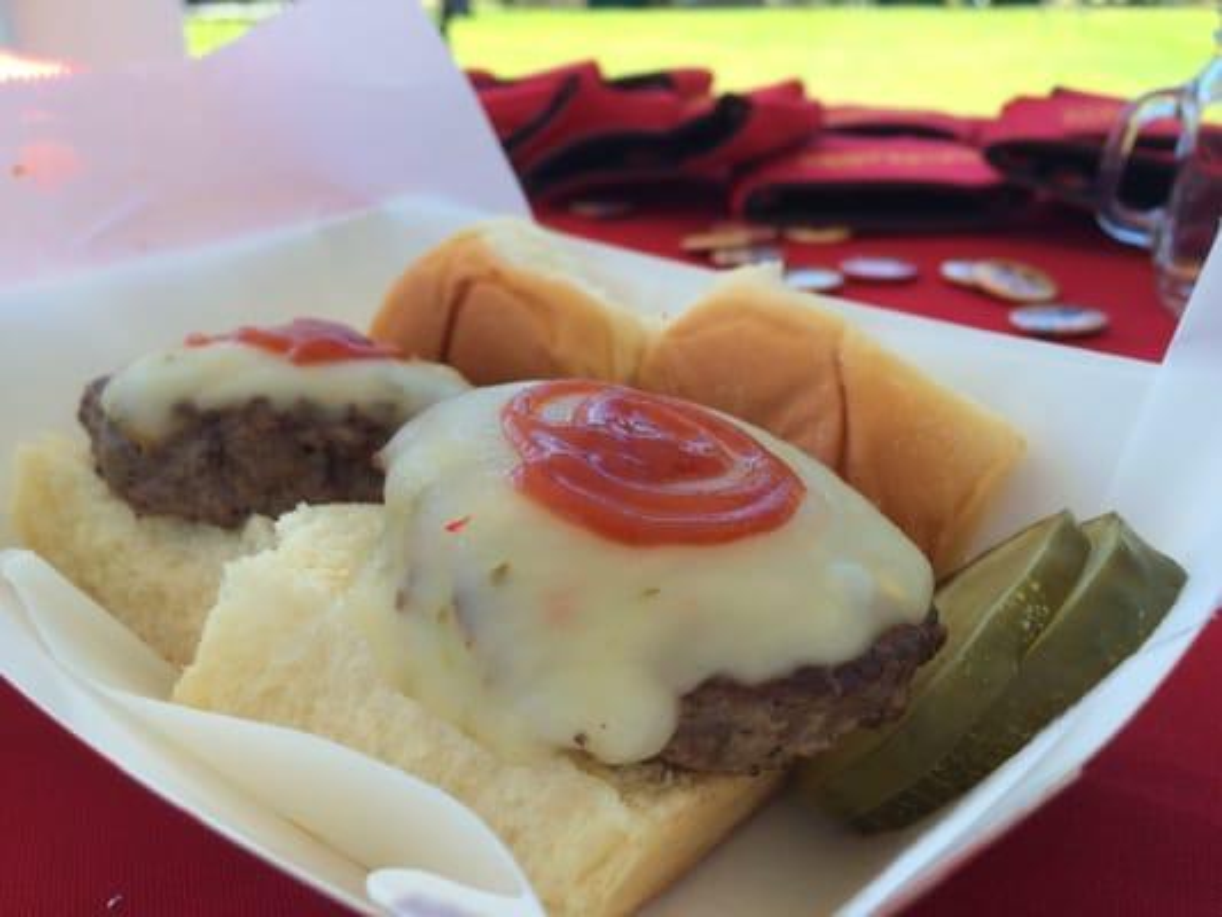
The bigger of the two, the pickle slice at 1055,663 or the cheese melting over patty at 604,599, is the cheese melting over patty.
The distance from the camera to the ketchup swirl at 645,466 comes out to 24.3 cm.
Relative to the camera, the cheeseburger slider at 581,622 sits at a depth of 22.7 cm.
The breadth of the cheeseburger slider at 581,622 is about 8.9 cm.
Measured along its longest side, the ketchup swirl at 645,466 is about 3.9 cm.
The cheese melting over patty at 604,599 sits 22.8 cm from the camera.
